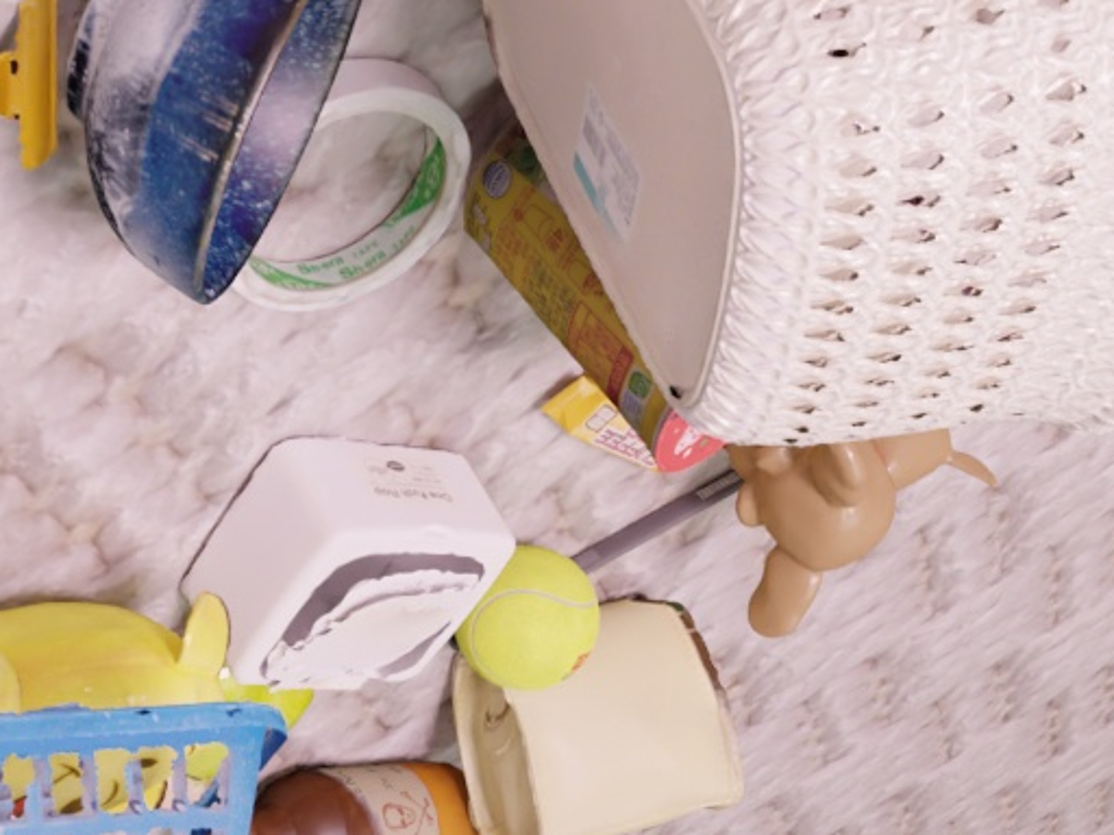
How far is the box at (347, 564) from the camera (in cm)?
79.8
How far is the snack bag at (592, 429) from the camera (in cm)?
85.2
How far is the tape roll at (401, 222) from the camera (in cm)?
66.0
